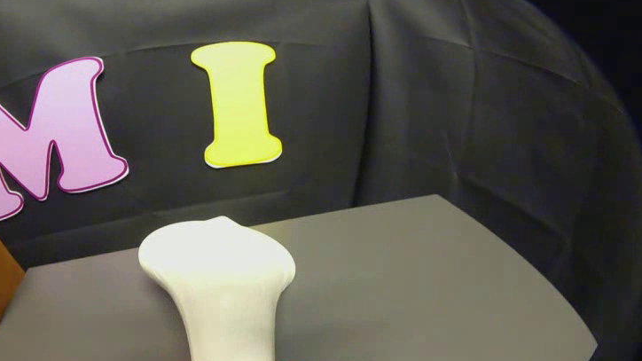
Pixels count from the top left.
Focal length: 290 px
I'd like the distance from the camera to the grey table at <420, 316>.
The z-distance from the camera to the grey table at <420, 316> is 0.177 m.
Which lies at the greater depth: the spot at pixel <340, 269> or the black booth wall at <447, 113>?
Between the spot at pixel <340, 269> and the black booth wall at <447, 113>, the more distant from the lens is the black booth wall at <447, 113>.
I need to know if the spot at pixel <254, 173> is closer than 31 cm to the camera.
No
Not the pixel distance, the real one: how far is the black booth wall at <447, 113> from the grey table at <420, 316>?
The straight-line distance between the black booth wall at <447, 113> and the grey table at <420, 316> is 0.639 m.
